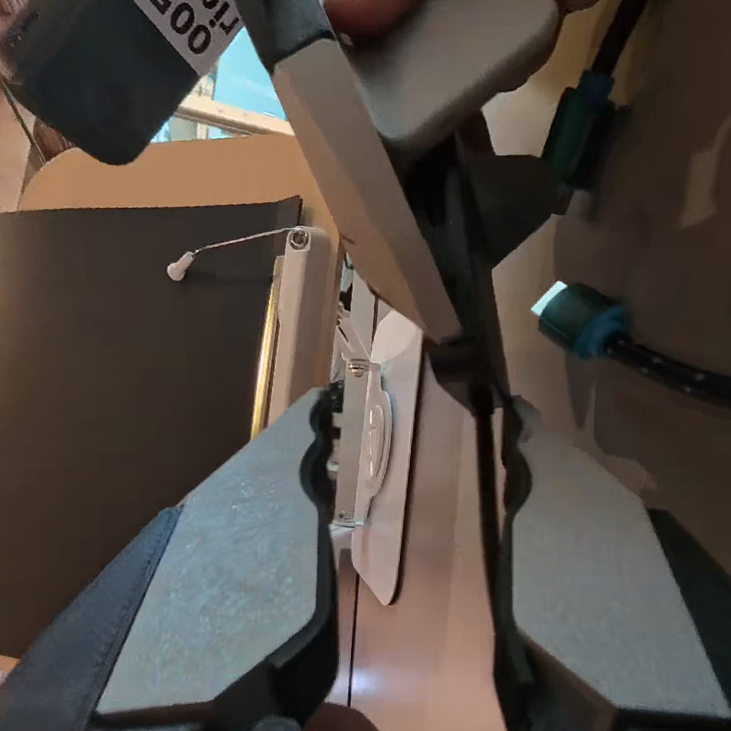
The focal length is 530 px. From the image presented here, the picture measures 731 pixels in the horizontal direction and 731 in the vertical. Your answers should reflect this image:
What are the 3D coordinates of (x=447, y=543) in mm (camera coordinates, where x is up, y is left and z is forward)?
(-94, -44, 264)

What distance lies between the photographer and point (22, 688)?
0.210ft

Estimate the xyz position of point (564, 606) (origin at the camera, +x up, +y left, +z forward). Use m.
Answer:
(-0.034, -0.028, 0.068)

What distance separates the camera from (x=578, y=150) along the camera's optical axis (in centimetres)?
18.3

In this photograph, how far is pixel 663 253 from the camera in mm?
145

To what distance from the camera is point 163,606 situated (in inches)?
2.92

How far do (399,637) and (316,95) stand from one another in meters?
0.305

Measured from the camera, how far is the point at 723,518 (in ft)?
0.352

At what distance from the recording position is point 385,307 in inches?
20.26

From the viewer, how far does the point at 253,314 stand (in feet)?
1.067

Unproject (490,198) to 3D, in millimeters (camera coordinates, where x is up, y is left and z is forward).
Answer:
(52, -42, 181)

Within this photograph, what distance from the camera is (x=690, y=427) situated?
122 mm

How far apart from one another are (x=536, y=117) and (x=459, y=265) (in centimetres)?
15.6

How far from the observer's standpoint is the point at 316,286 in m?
0.307
